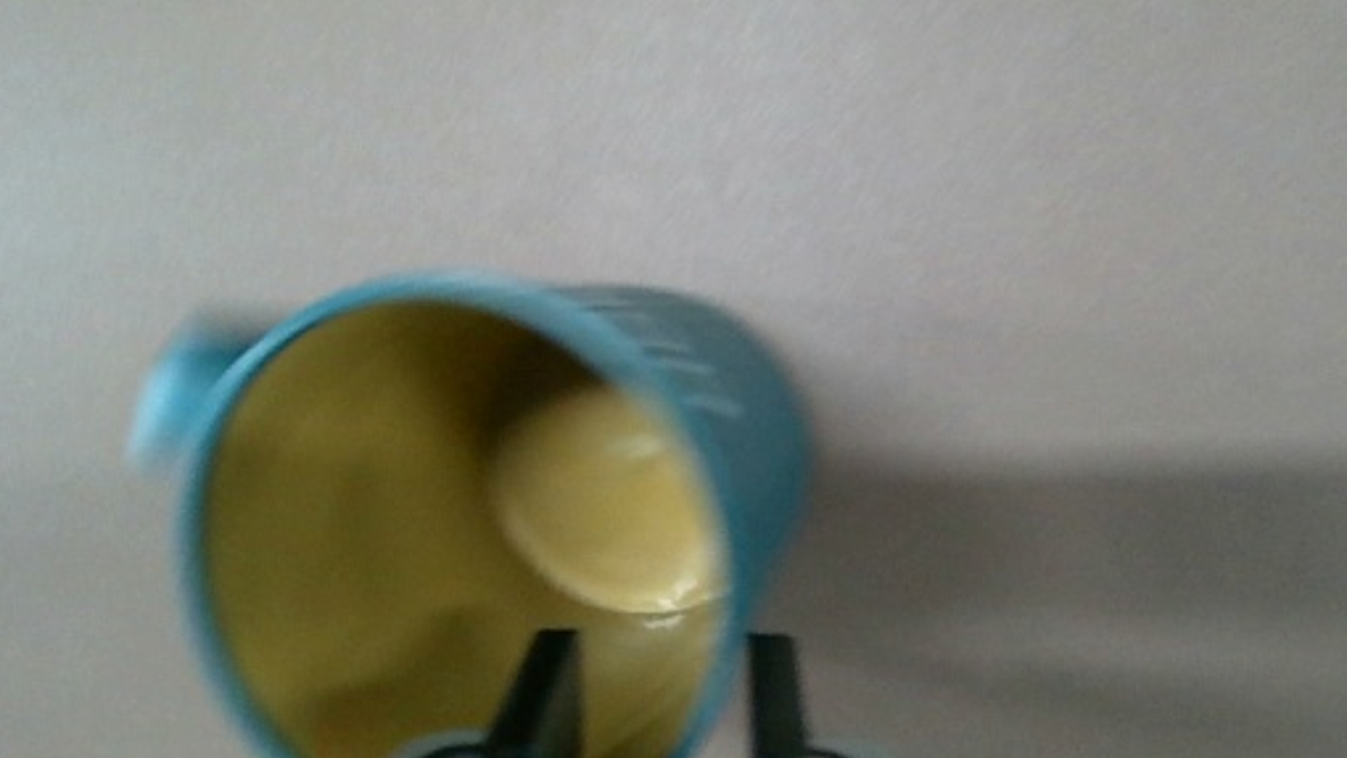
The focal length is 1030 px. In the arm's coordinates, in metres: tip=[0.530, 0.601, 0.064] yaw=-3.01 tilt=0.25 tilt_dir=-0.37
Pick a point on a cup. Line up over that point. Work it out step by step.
Cup: pixel (439, 466)
Where the gripper would land: (682, 678)
Gap right in the picture ≈ -0.057 m
Gap up in the picture ≈ 0.032 m
Picture right, in the arm's axes = (cos(yaw), sin(yaw)) = (cos(-3.01), sin(-3.01)) = (-0.991, -0.131)
Picture up, in the arm's axes = (-sin(yaw), cos(yaw)) = (0.131, -0.991)
Move = gap right * picture right + gap up * picture up = -0.057 * (-0.991, -0.131) + 0.032 * (0.131, -0.991) = (0.061, -0.024) m
New position = tip + move = (0.530, 0.601) + (0.061, -0.024) = (0.591, 0.577) m
Distance to move = sqrt(0.061^2 + (-0.024)^2) = 0.066 m
Lined up before the move (within 0.02 m)? 0.066 >= 0.02, so no
